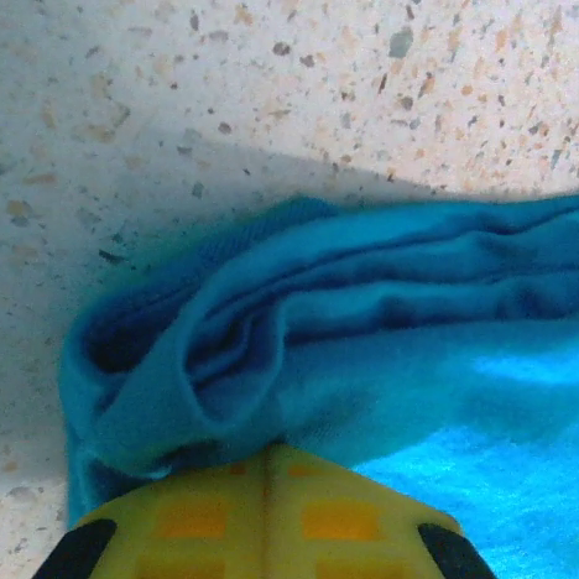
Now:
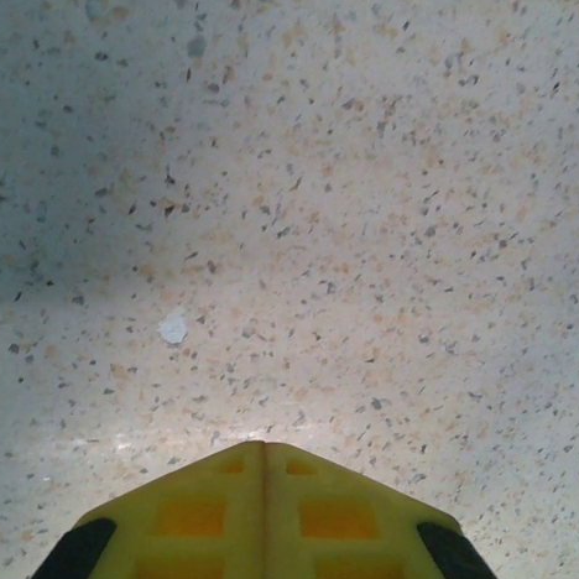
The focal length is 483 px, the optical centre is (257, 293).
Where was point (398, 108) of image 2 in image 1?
[577, 135]
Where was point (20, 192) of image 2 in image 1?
[142, 250]
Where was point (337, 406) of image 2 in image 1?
hidden
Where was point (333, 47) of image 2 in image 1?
[541, 56]
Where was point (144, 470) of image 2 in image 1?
hidden
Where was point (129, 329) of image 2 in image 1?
hidden
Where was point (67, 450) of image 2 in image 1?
hidden
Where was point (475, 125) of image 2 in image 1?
out of view
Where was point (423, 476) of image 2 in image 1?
hidden
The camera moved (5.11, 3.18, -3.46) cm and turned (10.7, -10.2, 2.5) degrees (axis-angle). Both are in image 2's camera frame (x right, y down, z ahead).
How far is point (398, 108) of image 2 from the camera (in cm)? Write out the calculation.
Match in image 1: (577, 135)
Lens distortion: small
Corrected for the turn = (577, 135) rotated by (-10.7, 10.2, -2.5) degrees = (692, 198)
Disparity in x = 692 − 398 = 294 px
Pixels from centre = 692 − 257 = 435 px
Depth = (focal length × move right − pixels from centre × move ahead) ÷ disparity = (483 × 5.11 − 435 × (-3.46)) ÷ 294 = (2468.13 − (-1505.1)) ÷ 294 = 3973.23 ÷ 294 = 13.5 cm
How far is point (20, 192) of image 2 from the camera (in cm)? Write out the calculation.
Match in image 1: (142, 250)
Lens distortion: small
Corrected for the turn = (142, 250) rotated by (-10.7, 10.2, -2.5) degrees = (230, 344)
Disparity in x = 230 − 20 = 210 px
Pixels from centre = 230 − 257 = -27 px
Depth = (focal length × move right − pixels from centre × move ahead) ÷ disparity = (483 × 5.11 − (-27) × (-3.46)) ÷ 210 = (2468.13 − 93.42) ÷ 210 = 2374.71 ÷ 210 = 11.3 cm
